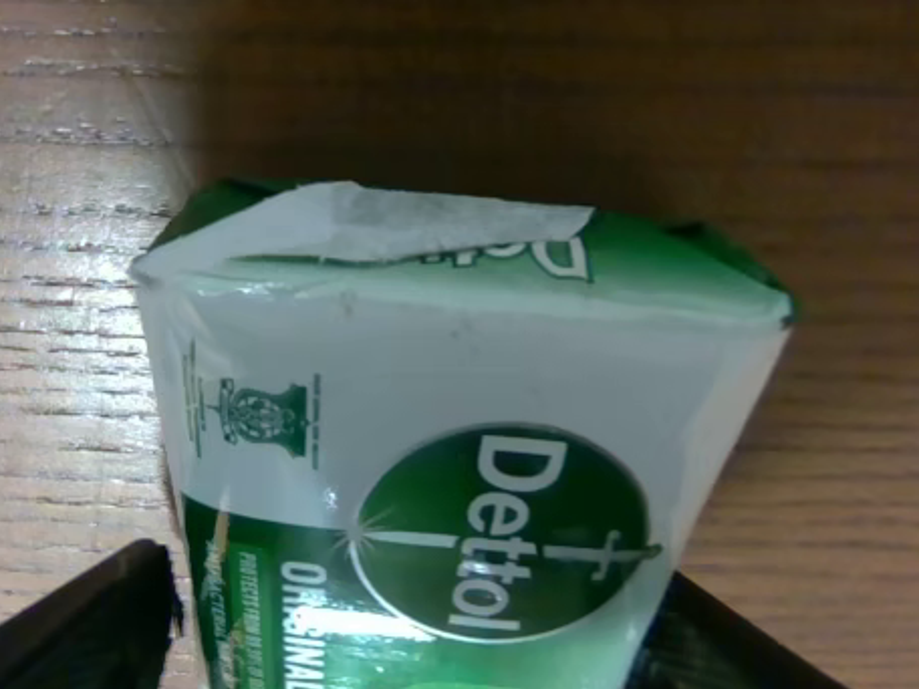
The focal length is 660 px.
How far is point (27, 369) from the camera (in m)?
0.088
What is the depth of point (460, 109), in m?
0.069
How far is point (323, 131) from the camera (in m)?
0.071
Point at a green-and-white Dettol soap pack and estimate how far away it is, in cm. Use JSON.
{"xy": [460, 369], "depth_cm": 5.2}
